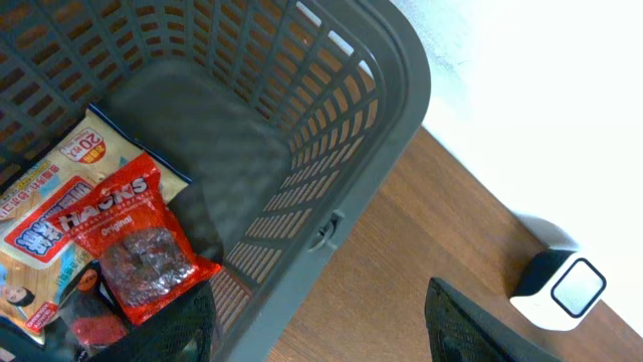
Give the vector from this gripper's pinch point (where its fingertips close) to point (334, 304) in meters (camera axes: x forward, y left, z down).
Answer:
(0.375, -0.017, 0.143)

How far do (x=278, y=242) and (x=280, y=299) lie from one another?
0.068m

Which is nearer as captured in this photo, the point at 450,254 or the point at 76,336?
the point at 76,336

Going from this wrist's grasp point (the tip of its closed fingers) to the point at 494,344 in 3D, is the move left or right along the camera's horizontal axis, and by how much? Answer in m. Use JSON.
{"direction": "right", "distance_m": 0.034}

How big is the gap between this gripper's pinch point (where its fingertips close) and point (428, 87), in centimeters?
18.9

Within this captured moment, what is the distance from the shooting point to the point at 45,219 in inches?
12.64

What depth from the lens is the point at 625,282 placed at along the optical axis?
0.569 meters

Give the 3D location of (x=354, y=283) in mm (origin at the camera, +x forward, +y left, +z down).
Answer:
(486, -47, 151)

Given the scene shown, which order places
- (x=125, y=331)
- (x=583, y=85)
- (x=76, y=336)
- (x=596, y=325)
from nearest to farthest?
1. (x=76, y=336)
2. (x=125, y=331)
3. (x=583, y=85)
4. (x=596, y=325)

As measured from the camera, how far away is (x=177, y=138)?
411 mm

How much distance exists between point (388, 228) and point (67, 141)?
432mm

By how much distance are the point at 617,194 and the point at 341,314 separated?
1.402 feet

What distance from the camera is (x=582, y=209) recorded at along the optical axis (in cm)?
51.3

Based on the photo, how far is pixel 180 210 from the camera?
40.0cm

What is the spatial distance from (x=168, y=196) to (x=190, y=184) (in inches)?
1.24

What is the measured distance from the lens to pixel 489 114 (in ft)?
1.598

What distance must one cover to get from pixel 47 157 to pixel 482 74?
0.528m

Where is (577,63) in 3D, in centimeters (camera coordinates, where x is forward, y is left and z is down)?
(36.5, -28.8, -13.3)

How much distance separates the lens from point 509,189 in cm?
57.7

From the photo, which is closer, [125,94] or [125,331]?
[125,331]

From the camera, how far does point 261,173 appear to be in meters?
0.438

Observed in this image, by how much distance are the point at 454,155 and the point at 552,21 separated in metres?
0.277

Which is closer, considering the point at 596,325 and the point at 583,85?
the point at 583,85

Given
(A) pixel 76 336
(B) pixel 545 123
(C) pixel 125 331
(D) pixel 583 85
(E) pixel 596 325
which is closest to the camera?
(A) pixel 76 336

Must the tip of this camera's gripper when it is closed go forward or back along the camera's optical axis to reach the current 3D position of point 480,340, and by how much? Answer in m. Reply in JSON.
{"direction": "back", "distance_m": 0.030}

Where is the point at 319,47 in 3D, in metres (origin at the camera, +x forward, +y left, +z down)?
(0.288, 0.003, -0.118)

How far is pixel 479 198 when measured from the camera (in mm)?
594
